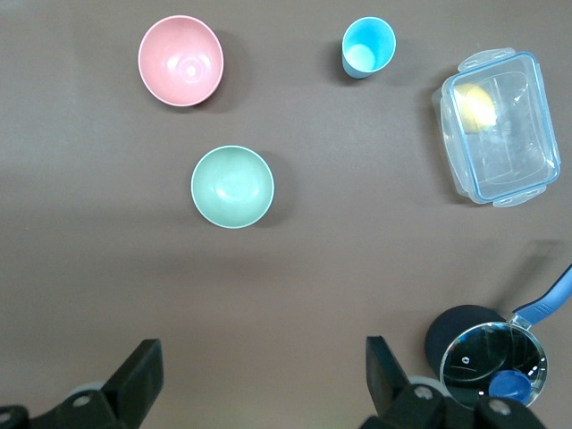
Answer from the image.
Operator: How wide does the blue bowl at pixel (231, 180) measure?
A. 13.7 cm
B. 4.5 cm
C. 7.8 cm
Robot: A
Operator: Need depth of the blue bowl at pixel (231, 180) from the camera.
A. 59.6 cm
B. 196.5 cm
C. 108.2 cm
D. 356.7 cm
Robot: A
